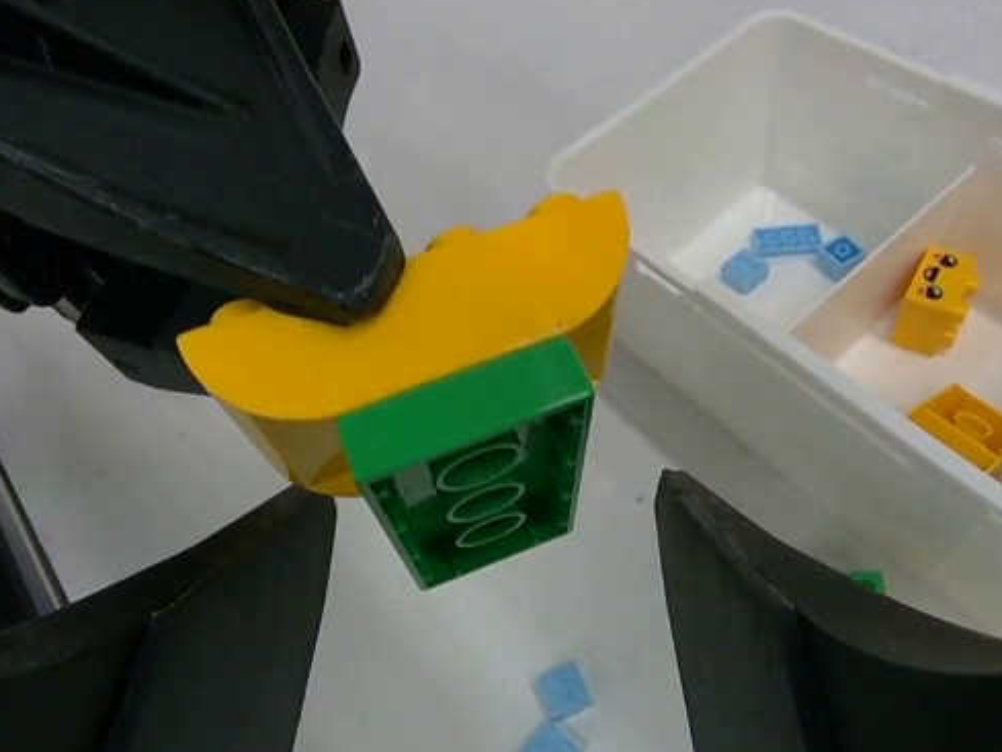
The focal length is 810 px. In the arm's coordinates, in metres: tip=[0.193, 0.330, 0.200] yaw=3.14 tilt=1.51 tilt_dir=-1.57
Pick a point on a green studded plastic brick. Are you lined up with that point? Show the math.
Green studded plastic brick: at (511, 423)
Where the gripper would land if lowered straight down: (494, 493)
Gap right in the picture ~ 0.013 m
Gap up in the picture ~ -0.017 m, ignoring height (the point only appears above the landing spot because of the viewpoint)
Picture right, in the arm's axes = (cos(yaw), sin(yaw)) = (cos(3.14), sin(3.14)) = (-1.000, 0.002)
Picture up, in the arm's axes = (-sin(yaw), cos(yaw)) = (-0.002, -1.000)
Move = gap right * picture right + gap up * picture up = 0.013 * (-1.000, 0.002) + (-0.017) * (-0.002, -1.000) = (-0.013, 0.017) m
New position = tip + move = (0.193, 0.330) + (-0.013, 0.017) = (0.180, 0.347) m
Length of the move = sqrt((-0.013)**2 + 0.017**2) = 0.021 m
Lined up (within 0.02 m)? 0.021 >= 0.02, so no
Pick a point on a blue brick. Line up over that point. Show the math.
Blue brick: at (562, 689)
Where the gripper would land if lowered straight down: (494, 493)
Gap right in the picture ~ -0.011 m, ignoring height (the point only appears right of the landing spot because of the viewpoint)
Gap up in the picture ~ 0.014 m, ignoring height (the point only appears below the landing spot because of the viewpoint)
Picture right, in the arm's axes = (cos(yaw), sin(yaw)) = (cos(3.14), sin(3.14)) = (-1.000, 0.002)
Picture up, in the arm's axes = (-sin(yaw), cos(yaw)) = (-0.002, -1.000)
Move = gap right * picture right + gap up * picture up = -0.011 * (-1.000, 0.002) + 0.014 * (-0.002, -1.000) = (0.011, -0.014) m
New position = tip + move = (0.193, 0.330) + (0.011, -0.014) = (0.204, 0.316) m
Length of the move = sqrt(0.011**2 + (-0.014)**2) = 0.018 m
Lined up to begin with (within 0.02 m)? 0.018 < 0.02, so yes
